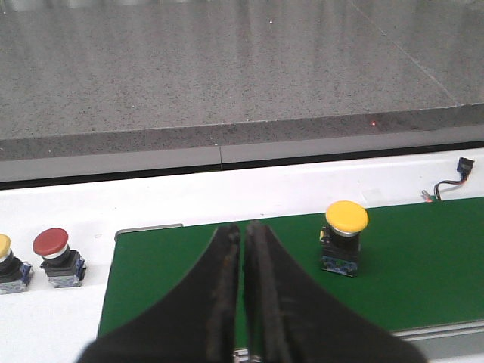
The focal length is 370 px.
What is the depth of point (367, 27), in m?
0.863
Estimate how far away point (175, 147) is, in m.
0.584
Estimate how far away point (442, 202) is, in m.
0.454
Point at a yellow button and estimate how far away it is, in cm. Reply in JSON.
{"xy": [346, 215], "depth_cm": 36.1}
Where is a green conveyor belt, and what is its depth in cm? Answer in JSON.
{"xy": [420, 277], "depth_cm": 37.6}
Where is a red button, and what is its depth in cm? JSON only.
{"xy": [51, 241], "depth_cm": 42.2}
